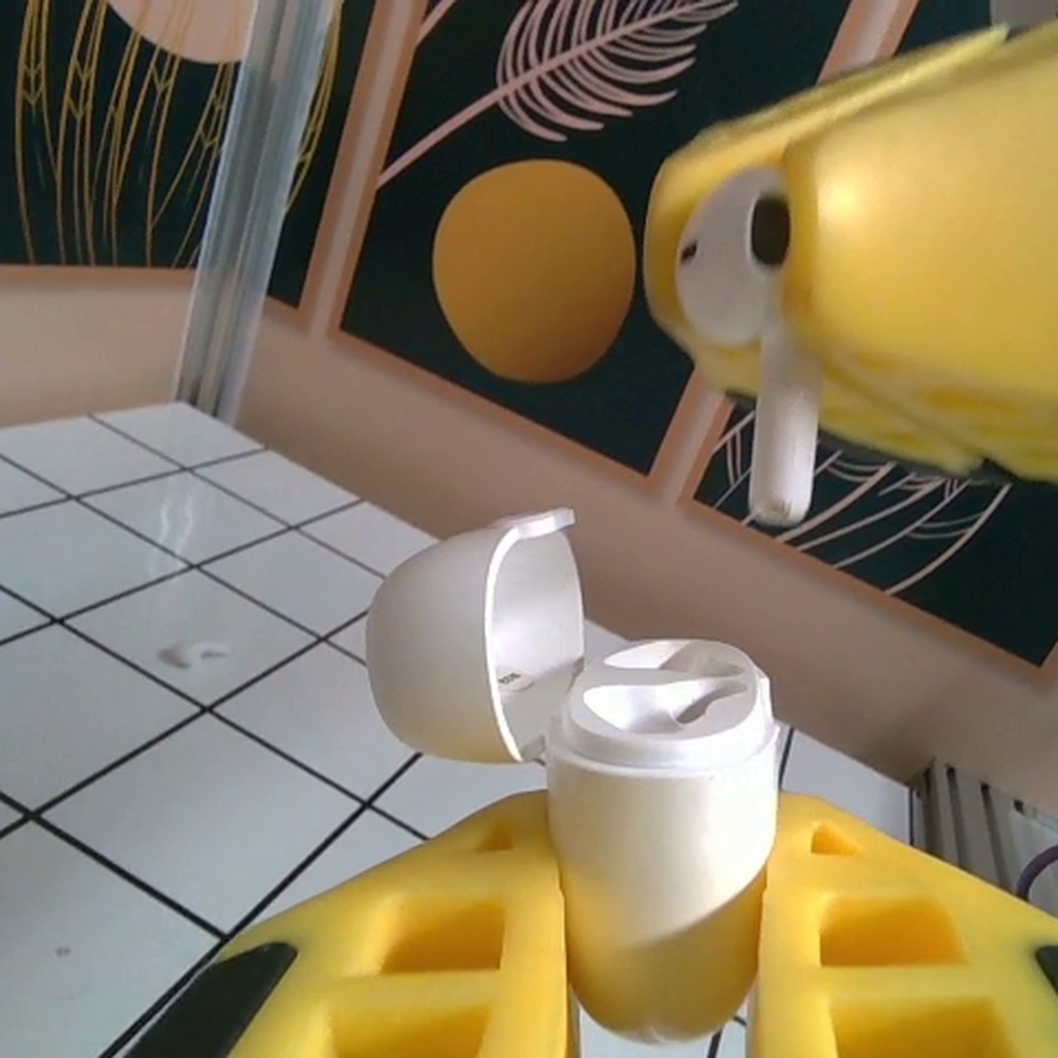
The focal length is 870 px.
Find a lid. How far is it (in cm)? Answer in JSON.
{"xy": [477, 618], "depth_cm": 7.9}
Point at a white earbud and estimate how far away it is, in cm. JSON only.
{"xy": [732, 258], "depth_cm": 8.0}
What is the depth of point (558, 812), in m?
0.07
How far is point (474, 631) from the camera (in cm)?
7.8
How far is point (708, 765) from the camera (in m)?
0.07
